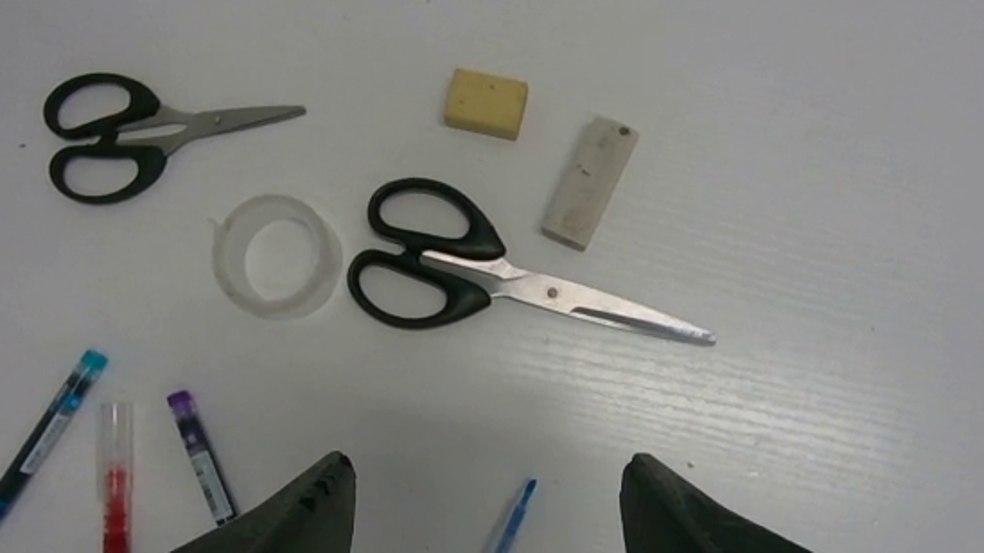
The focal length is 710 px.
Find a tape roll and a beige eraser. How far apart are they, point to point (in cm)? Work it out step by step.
Tape roll: pixel (261, 210), depth ~ 30.3 cm
Beige eraser: pixel (483, 103), depth ~ 29.7 cm
Gap in the image plane ~ 10.6 cm
Depth gap = 30.3 - 29.7 = 0.6 cm
Total distance = sqrt(gap in the image plane**2 + depth gap**2) = sqrt(10.6**2 + 0.6**2) = 10.6 cm
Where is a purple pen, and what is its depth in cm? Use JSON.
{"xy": [209, 474], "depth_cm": 29.8}
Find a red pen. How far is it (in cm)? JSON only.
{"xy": [117, 453], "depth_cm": 30.1}
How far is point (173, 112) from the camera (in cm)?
31.4
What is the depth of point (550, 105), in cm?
30.7
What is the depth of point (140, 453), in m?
0.31
